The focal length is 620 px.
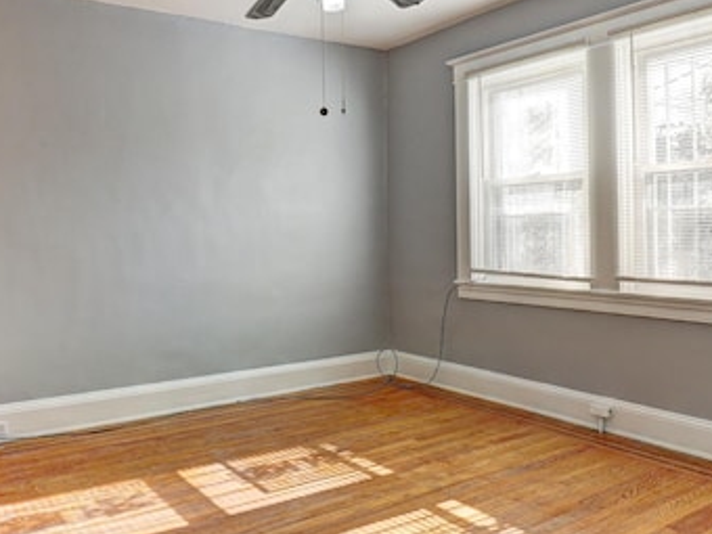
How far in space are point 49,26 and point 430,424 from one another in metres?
3.28

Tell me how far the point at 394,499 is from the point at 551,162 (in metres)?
2.35

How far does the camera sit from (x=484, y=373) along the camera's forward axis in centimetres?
448

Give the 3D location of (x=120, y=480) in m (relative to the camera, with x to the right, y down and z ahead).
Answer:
(-1.13, 1.02, 2.84)

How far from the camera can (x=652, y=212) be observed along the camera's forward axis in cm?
366

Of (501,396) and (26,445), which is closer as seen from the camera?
(26,445)

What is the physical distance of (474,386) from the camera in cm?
454

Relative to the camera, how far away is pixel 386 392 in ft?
15.0

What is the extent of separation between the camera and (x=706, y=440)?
3.50 metres

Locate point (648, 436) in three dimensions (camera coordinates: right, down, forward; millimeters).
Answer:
(1496, 884, 3703)

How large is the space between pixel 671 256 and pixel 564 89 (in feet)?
3.83

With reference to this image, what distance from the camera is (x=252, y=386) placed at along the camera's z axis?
4285 millimetres

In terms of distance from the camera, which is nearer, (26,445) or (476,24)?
(26,445)

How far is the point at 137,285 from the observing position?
3.75 metres

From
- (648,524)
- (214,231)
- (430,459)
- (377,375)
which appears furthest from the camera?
(377,375)

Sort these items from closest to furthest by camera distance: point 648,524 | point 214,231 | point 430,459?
point 648,524 < point 430,459 < point 214,231

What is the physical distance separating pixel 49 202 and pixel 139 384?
127 centimetres

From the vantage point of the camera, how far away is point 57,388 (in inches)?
135

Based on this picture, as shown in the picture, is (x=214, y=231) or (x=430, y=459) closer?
(x=430, y=459)

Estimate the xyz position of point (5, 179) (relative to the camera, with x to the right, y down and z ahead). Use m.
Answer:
(-1.99, -0.50, 3.18)

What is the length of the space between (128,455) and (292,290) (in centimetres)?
177

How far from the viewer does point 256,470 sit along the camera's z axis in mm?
3084

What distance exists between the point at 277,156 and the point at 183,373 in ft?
5.50
